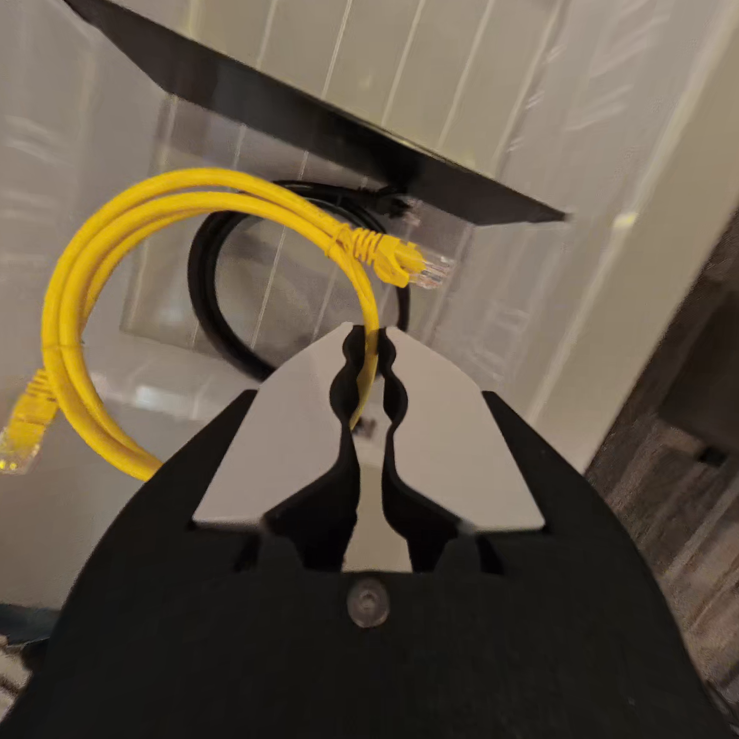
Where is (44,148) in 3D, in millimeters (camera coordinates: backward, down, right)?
(-126, -81, -118)

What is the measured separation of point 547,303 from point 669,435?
138.6cm

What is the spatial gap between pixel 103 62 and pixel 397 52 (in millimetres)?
138

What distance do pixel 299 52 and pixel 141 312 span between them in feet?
0.544

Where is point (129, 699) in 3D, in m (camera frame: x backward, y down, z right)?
(-0.042, 0.038, -0.028)

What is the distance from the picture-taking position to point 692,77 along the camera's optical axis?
0.366 feet

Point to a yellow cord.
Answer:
(90,267)

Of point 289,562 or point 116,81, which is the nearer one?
point 289,562

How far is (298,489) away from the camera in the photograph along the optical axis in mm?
69

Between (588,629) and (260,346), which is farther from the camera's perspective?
(260,346)

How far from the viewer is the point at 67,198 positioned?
0.143 metres

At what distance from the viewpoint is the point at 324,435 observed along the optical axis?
3.19 inches

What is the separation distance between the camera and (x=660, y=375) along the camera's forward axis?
3.564 feet

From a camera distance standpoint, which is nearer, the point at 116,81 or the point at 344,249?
the point at 344,249

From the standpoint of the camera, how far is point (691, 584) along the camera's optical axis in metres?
1.401

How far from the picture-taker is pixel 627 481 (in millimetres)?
1196

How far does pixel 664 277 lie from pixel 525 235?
0.478ft

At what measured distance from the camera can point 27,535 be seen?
0.796 feet
